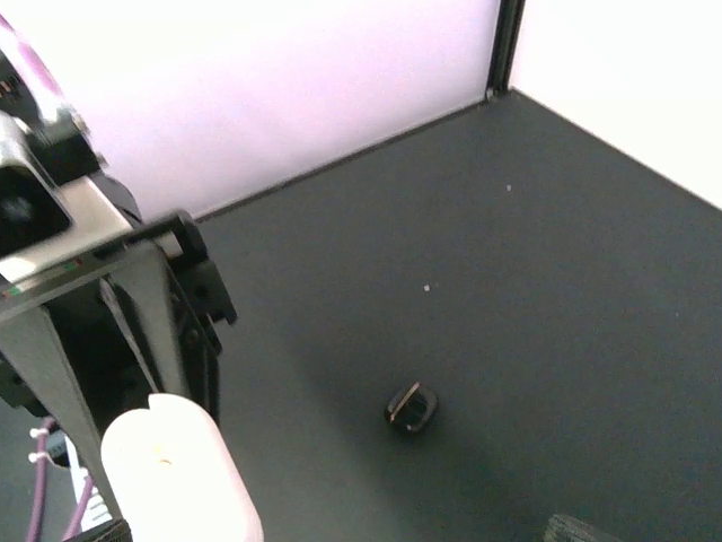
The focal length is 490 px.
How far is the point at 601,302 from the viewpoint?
58.8 cm

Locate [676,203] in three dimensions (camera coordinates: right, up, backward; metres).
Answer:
(0.427, 0.091, -0.690)

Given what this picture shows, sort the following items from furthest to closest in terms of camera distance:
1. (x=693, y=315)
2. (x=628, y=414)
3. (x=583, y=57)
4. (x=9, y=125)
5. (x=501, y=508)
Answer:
(x=583, y=57)
(x=693, y=315)
(x=628, y=414)
(x=501, y=508)
(x=9, y=125)

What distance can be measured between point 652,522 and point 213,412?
423 mm

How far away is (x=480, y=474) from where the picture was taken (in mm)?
462

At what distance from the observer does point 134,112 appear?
2.050ft

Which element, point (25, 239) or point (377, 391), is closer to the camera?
point (25, 239)

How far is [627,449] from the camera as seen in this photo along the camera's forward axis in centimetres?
47.5

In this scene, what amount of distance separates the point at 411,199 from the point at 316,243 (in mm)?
158

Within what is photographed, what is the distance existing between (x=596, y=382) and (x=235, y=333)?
1.306ft

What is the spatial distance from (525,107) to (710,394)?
0.541 metres

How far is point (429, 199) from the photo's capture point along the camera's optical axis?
0.716m

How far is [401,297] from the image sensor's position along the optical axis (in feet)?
1.969

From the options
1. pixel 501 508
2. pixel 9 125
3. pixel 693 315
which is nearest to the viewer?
pixel 9 125

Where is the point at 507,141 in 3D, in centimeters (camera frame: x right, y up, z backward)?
(23.2, 20.7, -79.9)

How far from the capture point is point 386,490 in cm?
45.4

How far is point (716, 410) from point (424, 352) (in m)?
0.286

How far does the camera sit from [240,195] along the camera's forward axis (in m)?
0.809

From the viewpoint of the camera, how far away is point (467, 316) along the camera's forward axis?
0.579 metres

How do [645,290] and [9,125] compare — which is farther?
[645,290]

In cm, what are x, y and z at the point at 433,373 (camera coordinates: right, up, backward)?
(7.7, -11.0, -53.3)

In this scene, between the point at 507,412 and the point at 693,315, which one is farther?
the point at 693,315

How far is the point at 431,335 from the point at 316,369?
0.446ft
